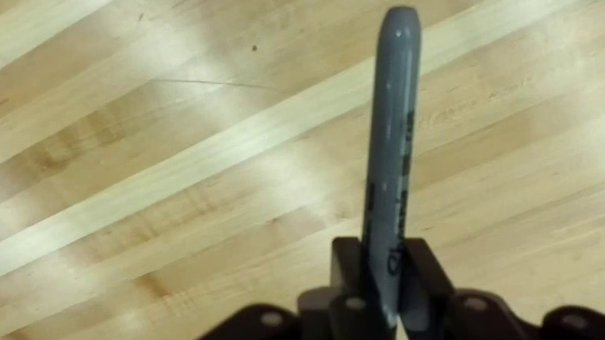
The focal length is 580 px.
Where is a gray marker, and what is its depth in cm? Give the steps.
Location: (399, 47)
Edge pixels: (369, 164), (410, 167)
Size in pixels = √((410 - 369)² + (167 - 164)²) = 41 px
Physical size ≈ 1.1 cm
Depth = focal length · physical size / size in pixels = 580 · 1.1 / 41 = 15.6 cm
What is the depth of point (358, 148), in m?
0.385
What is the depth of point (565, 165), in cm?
39.0
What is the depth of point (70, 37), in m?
0.350
